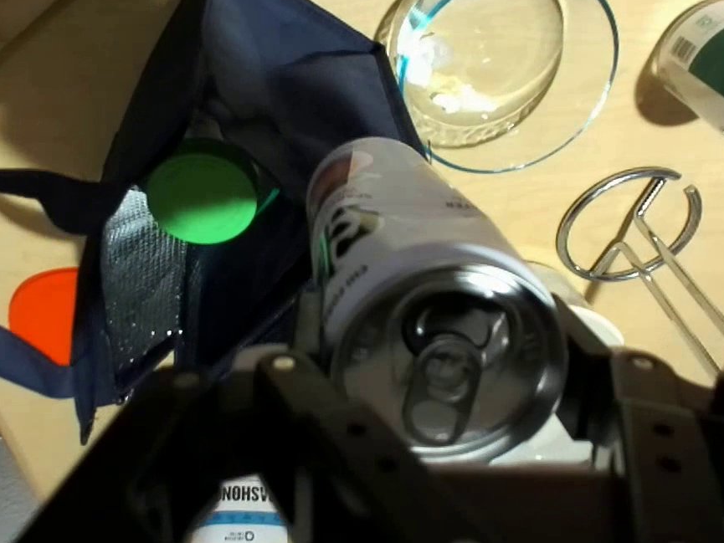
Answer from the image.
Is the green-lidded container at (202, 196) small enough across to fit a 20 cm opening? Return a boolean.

true

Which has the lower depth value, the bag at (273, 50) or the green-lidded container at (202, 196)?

green-lidded container

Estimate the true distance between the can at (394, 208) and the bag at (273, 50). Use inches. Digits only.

10.2

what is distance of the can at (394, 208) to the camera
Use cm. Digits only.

17.2

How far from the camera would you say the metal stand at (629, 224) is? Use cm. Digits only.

60.8

